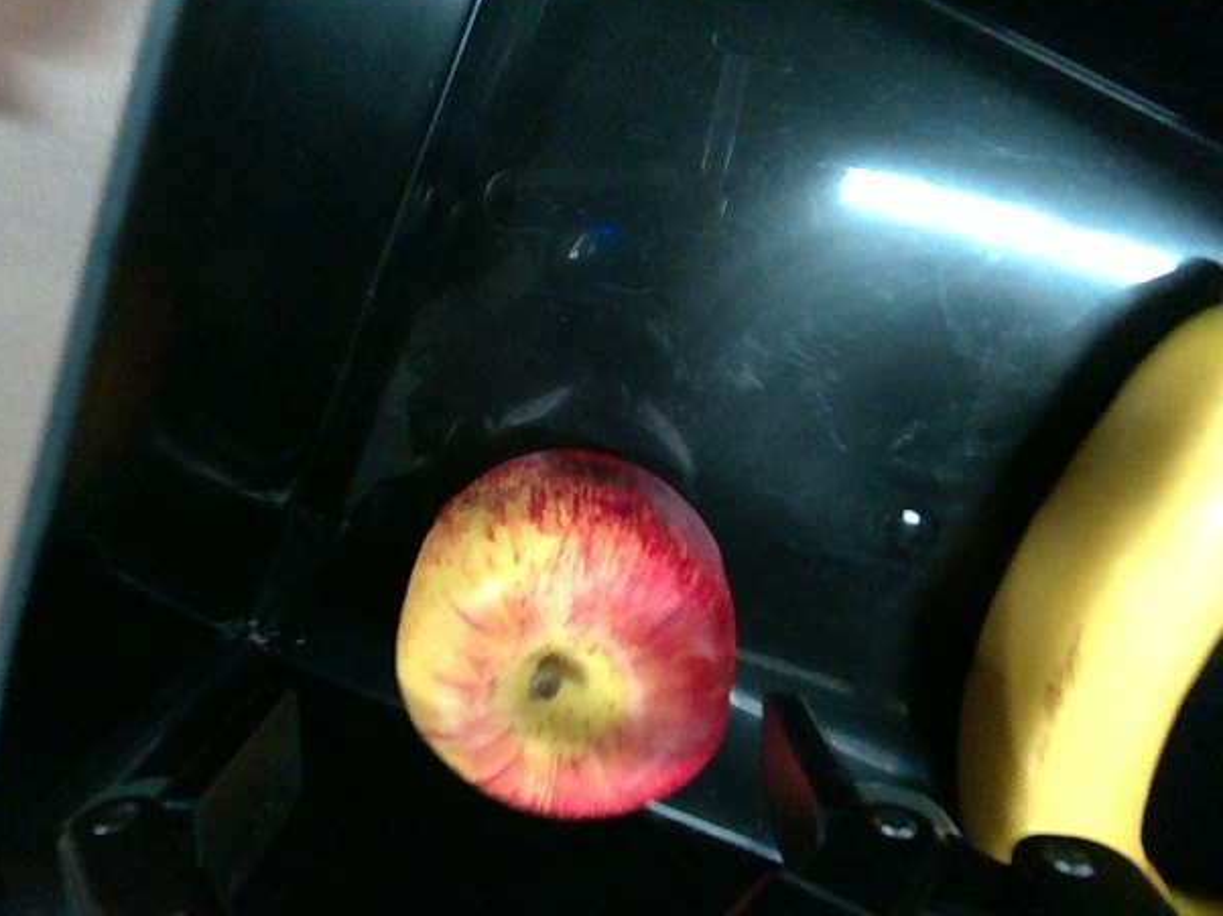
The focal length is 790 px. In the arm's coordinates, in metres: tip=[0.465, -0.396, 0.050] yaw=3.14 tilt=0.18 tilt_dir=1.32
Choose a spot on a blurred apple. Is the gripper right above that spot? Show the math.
Blurred apple: at (565, 632)
Going straight down, the gripper lands at: (530, 734)
Error right in the image ≈ 0.009 m
Error up in the image ≈ 0.030 m
Image right, in the arm's axes = (cos(yaw), sin(yaw)) = (cos(3.14), sin(3.14)) = (-1.000, 0.002)
Image up, in the arm's axes = (-sin(yaw), cos(yaw)) = (-0.002, -1.000)
Move = error right × image right + error up × image up = 0.009 × (-1.000, 0.002) + 0.030 × (-0.002, -1.000) = (-0.009, -0.030) m
New position = tip + move = (0.465, -0.396) + (-0.009, -0.030) = (0.456, -0.426) m
Length of the move = √((-0.009)² + (-0.030)²) = 0.031 m
Lined up (within 0.02 m)? 0.031 ≥ 0.02, so no
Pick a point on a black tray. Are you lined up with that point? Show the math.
Black tray: at (980, 214)
Going straight down, the gripper lands at: (530, 734)
Error right in the image ≈ 0.104 m
Error up in the image ≈ 0.103 m
Image right, in the arm's axes = (cos(yaw), sin(yaw)) = (cos(3.14), sin(3.14)) = (-1.000, 0.002)
Image up, in the arm's axes = (-sin(yaw), cos(yaw)) = (-0.002, -1.000)
Move = error right × image right + error up × image up = 0.104 × (-1.000, 0.002) + 0.103 × (-0.002, -1.000) = (-0.104, -0.103) m
New position = tip + move = (0.465, -0.396) + (-0.104, -0.103) = (0.361, -0.499) m
Length of the move = √((-0.104)² + (-0.103)²) = 0.146 m
Lined up (within 0.02 m)? 0.146 ≥ 0.02, so no
